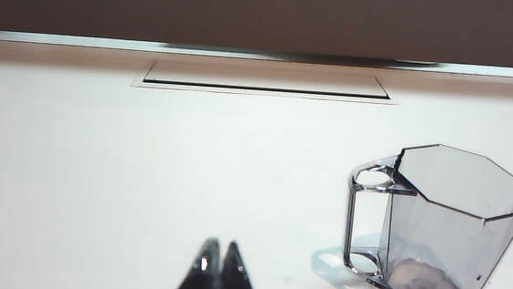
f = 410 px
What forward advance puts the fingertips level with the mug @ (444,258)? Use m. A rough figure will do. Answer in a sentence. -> I'd say 0.10 m.
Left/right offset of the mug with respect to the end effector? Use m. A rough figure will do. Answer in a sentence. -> I'd say 0.12 m right.
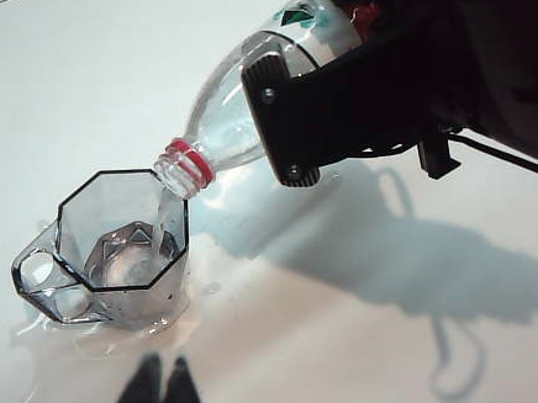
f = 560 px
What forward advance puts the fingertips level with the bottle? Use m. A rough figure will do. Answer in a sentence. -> I'd say 0.20 m.
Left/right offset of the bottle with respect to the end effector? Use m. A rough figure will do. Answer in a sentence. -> I'd say 0.05 m right.
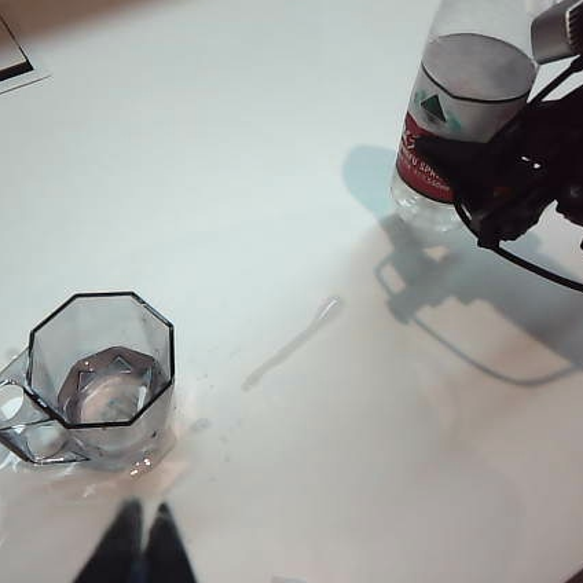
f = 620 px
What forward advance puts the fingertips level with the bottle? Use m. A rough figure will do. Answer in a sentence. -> I'd say 0.31 m.
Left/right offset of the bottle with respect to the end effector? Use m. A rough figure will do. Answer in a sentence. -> I'd say 0.16 m right.
